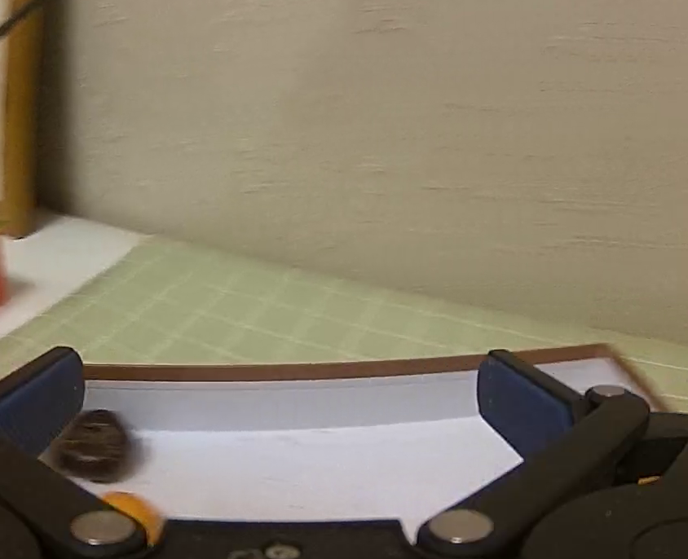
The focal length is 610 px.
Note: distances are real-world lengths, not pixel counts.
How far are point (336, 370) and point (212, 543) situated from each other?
0.879ft

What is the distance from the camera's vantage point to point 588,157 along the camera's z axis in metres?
0.423

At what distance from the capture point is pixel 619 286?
1.483 ft

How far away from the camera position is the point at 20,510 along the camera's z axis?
0.062 m

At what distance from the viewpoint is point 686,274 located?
0.430m

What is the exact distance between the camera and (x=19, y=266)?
483 mm

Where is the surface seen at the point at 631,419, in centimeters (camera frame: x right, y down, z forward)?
(4.7, 2.4, 9.0)

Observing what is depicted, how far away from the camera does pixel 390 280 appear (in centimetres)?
51.5

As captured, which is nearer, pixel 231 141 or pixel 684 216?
pixel 684 216

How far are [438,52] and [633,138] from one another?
0.161 meters

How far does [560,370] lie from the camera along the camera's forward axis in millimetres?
350

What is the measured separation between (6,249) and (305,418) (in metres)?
0.355

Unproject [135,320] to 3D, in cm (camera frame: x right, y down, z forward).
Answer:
(-14.7, 3.1, 41.6)

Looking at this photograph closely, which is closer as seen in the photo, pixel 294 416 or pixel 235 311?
pixel 294 416

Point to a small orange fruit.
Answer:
[136, 509]

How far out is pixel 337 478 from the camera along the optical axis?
0.993ft

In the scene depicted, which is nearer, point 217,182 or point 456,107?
point 456,107

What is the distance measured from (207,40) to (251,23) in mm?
45
